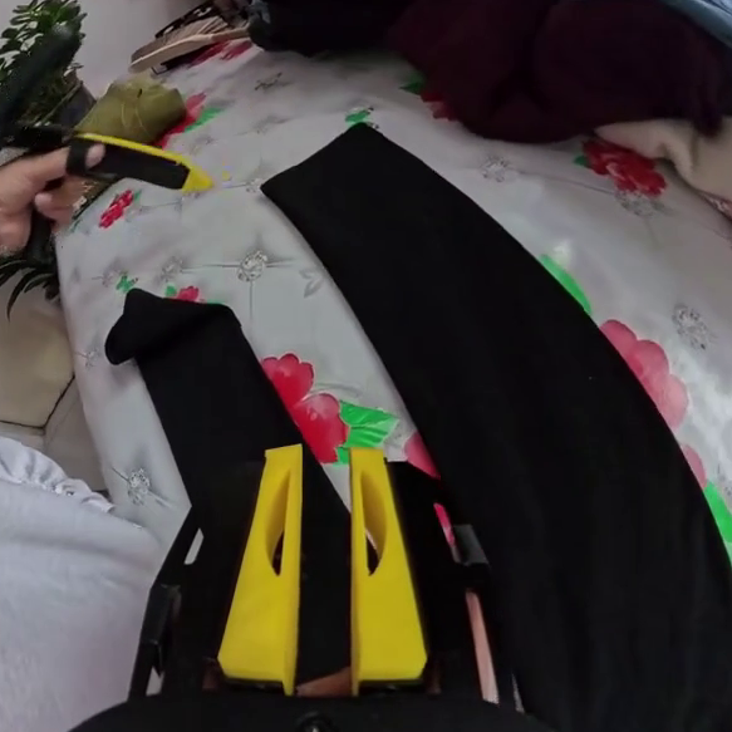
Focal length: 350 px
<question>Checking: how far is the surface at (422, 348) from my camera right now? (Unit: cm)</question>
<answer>28.7 centimeters</answer>
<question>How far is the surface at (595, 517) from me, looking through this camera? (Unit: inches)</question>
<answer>8.1 inches</answer>
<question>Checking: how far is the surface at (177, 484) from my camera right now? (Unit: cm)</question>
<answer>30.0 centimeters</answer>
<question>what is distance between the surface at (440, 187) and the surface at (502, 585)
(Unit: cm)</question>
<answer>35.2 centimeters</answer>
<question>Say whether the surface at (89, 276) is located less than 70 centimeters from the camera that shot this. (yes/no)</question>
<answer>yes</answer>
